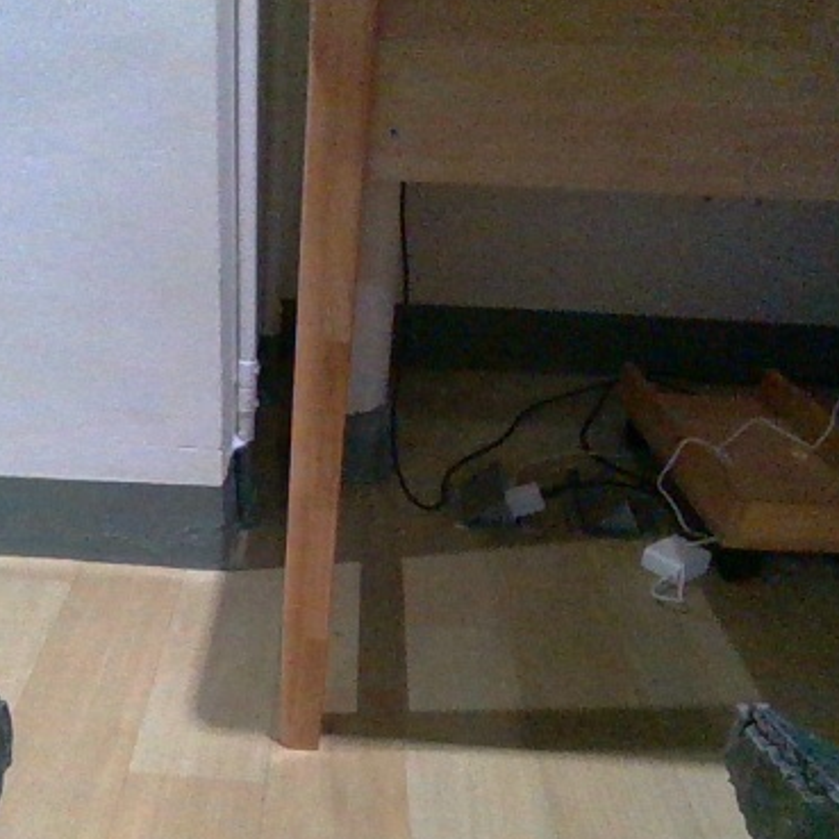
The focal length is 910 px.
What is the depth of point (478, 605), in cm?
100.5
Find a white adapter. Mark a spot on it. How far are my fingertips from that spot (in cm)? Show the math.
Where the fingertips would meet: at (367, 731), depth ≈ 10.2 cm
White adapter: at (669, 560), depth ≈ 105.0 cm
Forward = object depth - fingertip depth = 105.0 - 10.2 = 94.8 cm
Right of the fingertips ≈ 43.4 cm
Down from the fingertips ≈ 0.2 cm
Distance = √(forward² + right² + down²) = √(94.8² + 43.4² + 0.2²) = 104.3 cm
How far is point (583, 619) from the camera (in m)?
0.989
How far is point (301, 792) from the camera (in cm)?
77.9
